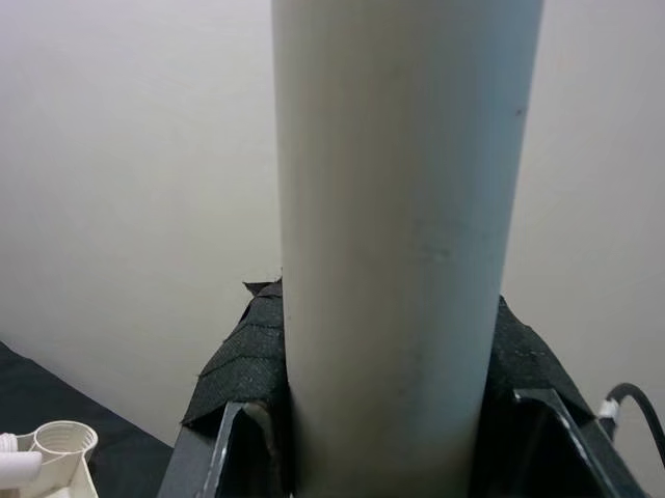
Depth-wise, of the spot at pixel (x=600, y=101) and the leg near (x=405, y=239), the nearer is the leg near (x=405, y=239).
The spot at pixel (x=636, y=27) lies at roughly 42.6 centimeters from the camera.
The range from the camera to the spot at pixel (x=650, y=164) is 43.1 centimeters.
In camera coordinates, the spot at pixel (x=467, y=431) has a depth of 6.3 centimeters.
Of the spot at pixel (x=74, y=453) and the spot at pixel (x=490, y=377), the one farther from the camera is the spot at pixel (x=74, y=453).
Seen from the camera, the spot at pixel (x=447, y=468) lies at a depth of 6.3 centimeters.
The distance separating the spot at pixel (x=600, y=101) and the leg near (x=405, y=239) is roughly 49.3 centimeters.
